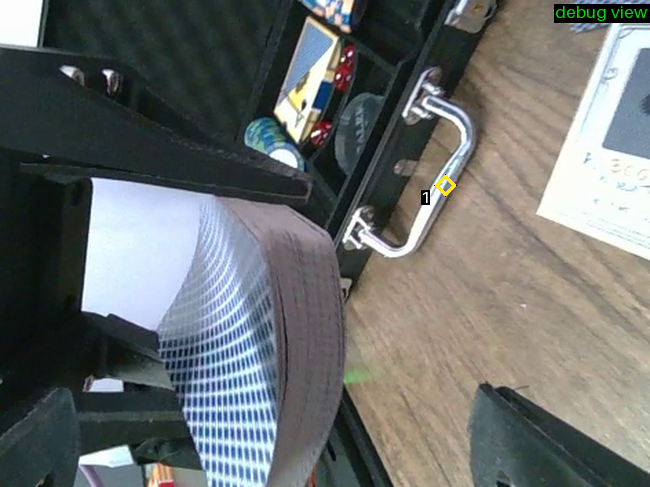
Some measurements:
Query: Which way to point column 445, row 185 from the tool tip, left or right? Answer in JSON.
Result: {"value": "right"}
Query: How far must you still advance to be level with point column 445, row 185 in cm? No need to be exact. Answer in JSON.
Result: {"value_cm": 22}
